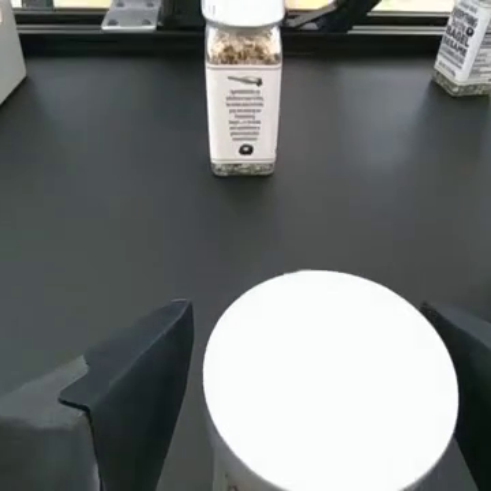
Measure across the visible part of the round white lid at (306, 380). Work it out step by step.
Physical size ≈ 4.5 cm
Edges: (202, 380), (456, 380)
Size in the image = 456 - 202 = 254 px
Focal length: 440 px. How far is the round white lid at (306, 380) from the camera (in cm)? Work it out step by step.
Depth = focal length * physical size / size in the image = 440 * 4.5 / 254 = 7.8 cm
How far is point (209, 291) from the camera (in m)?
0.223
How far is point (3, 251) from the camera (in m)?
0.236
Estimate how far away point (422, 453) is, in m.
0.071
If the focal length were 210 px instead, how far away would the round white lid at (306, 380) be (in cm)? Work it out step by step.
Depth = focal length * physical size / size in the image = 210 * 4.5 / 254 = 3.7 cm
